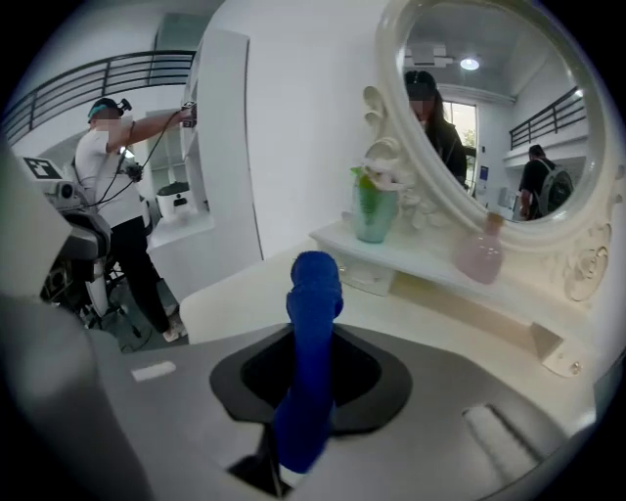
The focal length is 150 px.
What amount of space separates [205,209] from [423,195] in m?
1.427

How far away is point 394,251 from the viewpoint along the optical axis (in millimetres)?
246

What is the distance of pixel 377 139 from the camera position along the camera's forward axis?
254mm

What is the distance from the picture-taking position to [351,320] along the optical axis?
22.9 centimetres

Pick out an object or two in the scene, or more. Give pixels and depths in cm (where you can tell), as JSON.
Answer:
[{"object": "cloth", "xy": [313, 334], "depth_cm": 7.9}, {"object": "person", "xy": [110, 165]}, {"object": "tabletop", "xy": [244, 293], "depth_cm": 28.7}]

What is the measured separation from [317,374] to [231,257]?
894 mm

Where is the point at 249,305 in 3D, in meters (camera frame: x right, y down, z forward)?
(-0.119, 0.105, 0.257)

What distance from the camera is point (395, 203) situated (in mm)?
236

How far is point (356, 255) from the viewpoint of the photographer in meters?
0.251

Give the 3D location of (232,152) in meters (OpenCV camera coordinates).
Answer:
(-0.410, -0.497, 0.617)

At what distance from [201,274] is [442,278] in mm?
980

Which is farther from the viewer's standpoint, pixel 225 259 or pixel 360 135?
pixel 225 259

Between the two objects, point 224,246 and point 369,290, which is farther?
point 224,246

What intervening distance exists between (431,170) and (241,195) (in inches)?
32.59

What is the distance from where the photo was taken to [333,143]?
0.372 meters

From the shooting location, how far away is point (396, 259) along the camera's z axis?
22.6cm

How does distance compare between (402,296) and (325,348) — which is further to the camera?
(402,296)

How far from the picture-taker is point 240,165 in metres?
0.676
